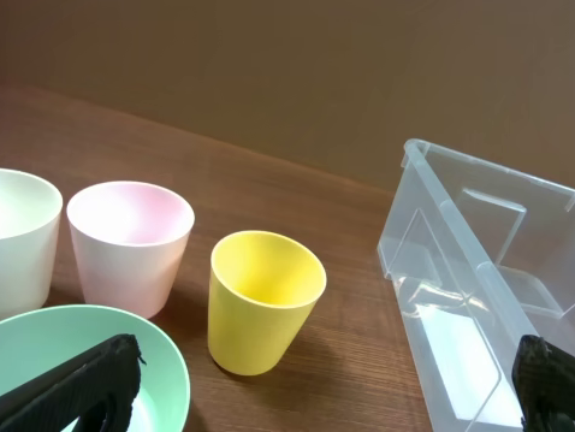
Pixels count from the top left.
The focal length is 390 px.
Prompt: Suppose a toss meant for the yellow cup at pixel (268, 273) hit the pink cup at pixel (131, 219) instead. Did it go wide to the left or right of the target, as seen by the camera?
a. right b. left
Response: b

Prompt: If the arms must not cross, with one working from the image's left and the other from its right, which object goes to the left arm, the yellow cup at pixel (268, 273) or the pink cup at pixel (131, 219)?
a. the yellow cup b. the pink cup
Response: b

